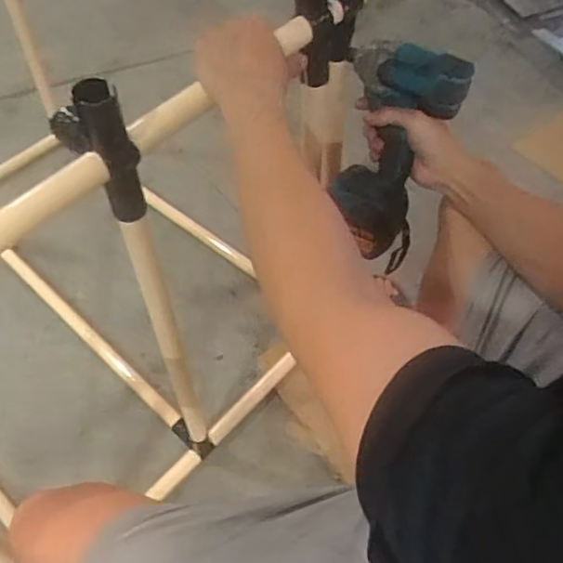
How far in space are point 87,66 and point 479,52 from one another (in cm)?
117.2

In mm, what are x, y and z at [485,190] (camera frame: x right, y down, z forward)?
(224, -100, 657)

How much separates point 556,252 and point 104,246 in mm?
901

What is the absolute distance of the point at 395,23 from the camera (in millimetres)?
1804

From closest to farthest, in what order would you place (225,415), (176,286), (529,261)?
(529,261) < (225,415) < (176,286)

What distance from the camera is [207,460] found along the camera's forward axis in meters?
1.032

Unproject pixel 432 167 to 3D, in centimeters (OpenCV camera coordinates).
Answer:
(17.6, -13.2, 69.5)

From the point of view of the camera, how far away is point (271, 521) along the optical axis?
0.510 meters

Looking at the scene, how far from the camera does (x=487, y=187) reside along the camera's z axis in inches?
25.92

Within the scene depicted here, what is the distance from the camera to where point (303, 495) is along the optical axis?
0.547 metres

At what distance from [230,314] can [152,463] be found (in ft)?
1.096

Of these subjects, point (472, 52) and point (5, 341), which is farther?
point (472, 52)

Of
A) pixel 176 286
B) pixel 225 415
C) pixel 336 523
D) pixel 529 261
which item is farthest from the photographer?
pixel 176 286

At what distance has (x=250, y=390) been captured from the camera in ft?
3.612

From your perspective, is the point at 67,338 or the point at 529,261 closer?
the point at 529,261

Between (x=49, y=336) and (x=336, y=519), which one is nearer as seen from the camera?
(x=336, y=519)

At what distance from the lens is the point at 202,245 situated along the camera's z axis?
1304 millimetres

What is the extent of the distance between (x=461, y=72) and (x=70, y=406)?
856mm

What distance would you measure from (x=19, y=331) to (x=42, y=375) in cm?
10.1

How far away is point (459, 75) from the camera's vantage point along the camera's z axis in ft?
2.101

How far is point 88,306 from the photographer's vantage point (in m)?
1.194

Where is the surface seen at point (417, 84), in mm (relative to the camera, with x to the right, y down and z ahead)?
(151, -219, 664)

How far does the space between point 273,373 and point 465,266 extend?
0.453 meters
